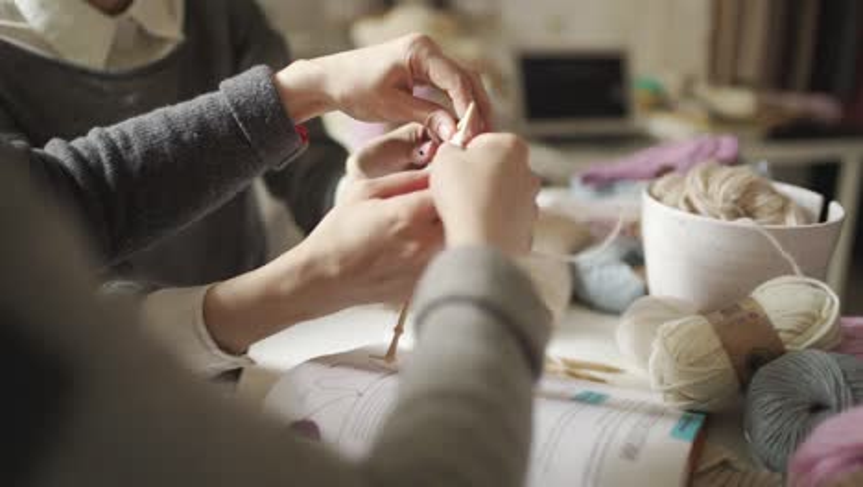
> What is the longest measurement of the white ceramic bowl, in cm?
16.1
> Planning a pinch grasp: is the cream yarn ball at pixel (703,351) narrower than the 5cm finger gap?
no
> Compute the real length of the cream yarn ball at pixel (703,351). I need it in cm.
16.2
> Camera-to-white ceramic bowl range, in cm?
94.4
